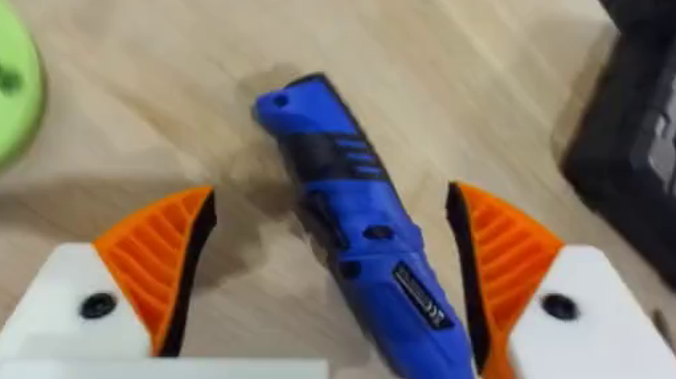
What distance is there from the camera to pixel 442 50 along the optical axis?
0.325 metres

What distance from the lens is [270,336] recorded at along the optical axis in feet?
0.859

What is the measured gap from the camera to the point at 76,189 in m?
0.216

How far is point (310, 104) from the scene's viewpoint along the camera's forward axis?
0.772 ft

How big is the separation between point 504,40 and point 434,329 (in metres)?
0.220

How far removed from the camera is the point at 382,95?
11.84 inches

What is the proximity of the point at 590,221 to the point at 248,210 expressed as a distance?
28.8 centimetres

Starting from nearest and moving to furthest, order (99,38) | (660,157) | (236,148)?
(99,38), (236,148), (660,157)

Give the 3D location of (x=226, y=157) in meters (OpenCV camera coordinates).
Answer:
(-0.058, -0.017, 0.251)

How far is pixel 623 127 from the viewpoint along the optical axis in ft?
1.158

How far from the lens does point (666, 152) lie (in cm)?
34.3

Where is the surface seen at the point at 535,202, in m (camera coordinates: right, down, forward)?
(0.146, 0.010, 0.366)

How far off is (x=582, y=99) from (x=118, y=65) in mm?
348

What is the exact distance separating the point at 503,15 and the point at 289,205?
0.716 feet

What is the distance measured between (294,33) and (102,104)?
11.0cm

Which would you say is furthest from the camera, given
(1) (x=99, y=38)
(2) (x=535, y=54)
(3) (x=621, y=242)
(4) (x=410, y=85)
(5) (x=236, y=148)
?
(3) (x=621, y=242)

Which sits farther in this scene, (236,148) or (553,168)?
(553,168)

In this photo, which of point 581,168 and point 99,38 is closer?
point 99,38

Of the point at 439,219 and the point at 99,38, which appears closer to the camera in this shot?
the point at 99,38

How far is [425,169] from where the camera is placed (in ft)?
1.036

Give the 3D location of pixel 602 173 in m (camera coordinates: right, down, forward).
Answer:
(0.190, -0.012, 0.356)

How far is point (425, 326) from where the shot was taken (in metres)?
0.249

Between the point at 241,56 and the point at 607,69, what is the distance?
313 millimetres
